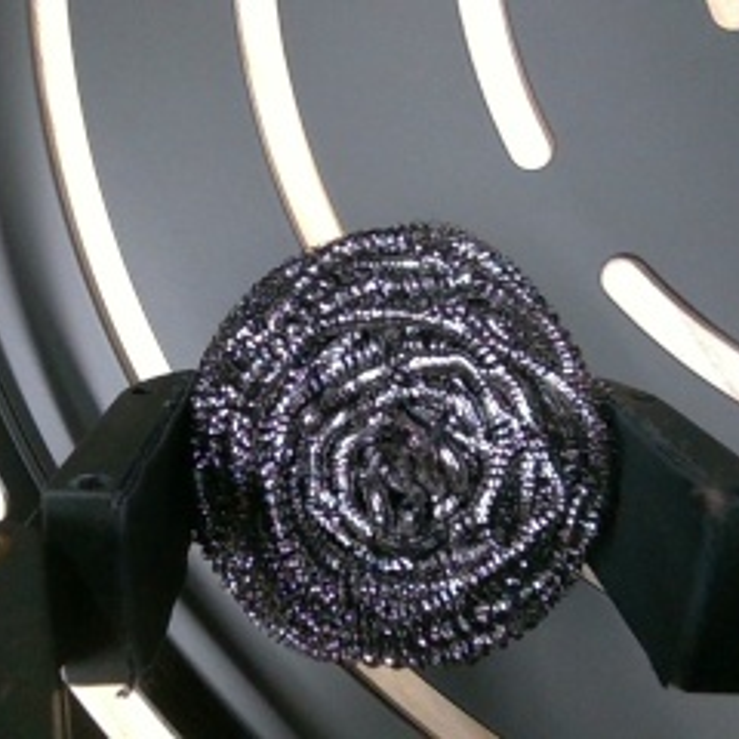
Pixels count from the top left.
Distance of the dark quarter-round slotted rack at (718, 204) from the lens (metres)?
It's about 0.116 m away.
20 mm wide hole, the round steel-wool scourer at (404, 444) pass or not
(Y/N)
N
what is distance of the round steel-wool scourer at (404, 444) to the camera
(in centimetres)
Maybe 7.1 cm.
